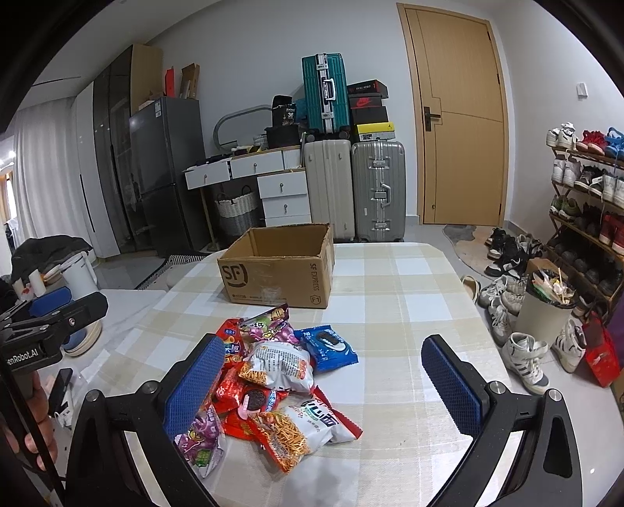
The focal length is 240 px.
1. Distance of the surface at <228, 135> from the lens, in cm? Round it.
220 cm
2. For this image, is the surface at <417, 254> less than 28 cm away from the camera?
no
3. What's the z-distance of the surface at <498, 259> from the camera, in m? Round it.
1.61 m
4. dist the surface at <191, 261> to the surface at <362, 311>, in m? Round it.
2.34 m
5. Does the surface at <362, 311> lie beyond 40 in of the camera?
no
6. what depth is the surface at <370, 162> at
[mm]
1624 mm
